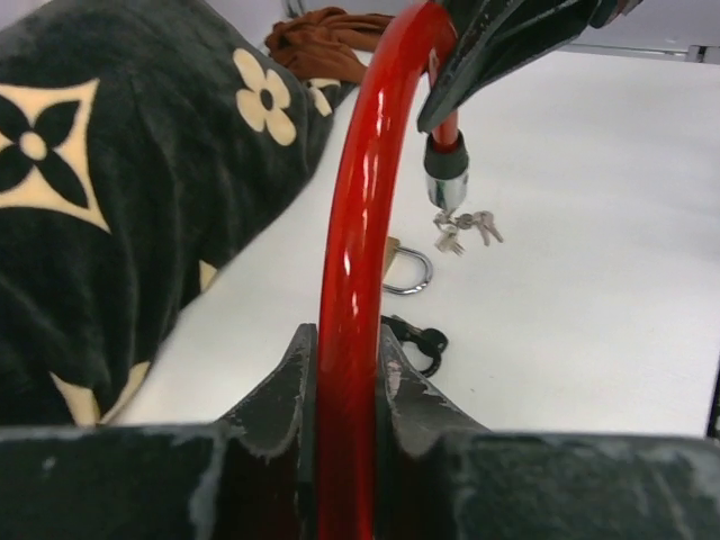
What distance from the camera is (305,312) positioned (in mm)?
513

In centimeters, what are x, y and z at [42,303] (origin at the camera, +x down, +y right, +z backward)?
(2.8, -26.9, -40.4)

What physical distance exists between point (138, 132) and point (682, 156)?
1.803 feet

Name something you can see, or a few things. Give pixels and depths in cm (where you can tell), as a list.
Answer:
- tabletop (603, 225): 48.8 cm
- red cable lock (354, 249)
- padlock (410, 271): 50.9 cm

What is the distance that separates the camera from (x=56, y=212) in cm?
41.1

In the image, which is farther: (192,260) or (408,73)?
(192,260)

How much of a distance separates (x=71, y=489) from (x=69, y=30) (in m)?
0.534

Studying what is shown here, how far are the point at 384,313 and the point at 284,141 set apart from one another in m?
0.238

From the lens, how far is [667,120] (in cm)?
54.1

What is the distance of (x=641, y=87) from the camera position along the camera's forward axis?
1.889 feet

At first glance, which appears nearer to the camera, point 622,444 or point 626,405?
point 622,444

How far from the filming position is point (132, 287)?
18.21 inches

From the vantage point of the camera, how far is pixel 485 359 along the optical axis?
44.2 cm

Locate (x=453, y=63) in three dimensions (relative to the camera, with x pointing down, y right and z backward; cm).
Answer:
(-7.2, 3.3, -16.9)

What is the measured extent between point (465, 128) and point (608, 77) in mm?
186

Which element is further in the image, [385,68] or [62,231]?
[62,231]

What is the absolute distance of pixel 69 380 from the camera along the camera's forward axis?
1.368 feet

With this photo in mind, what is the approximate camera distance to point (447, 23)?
155mm
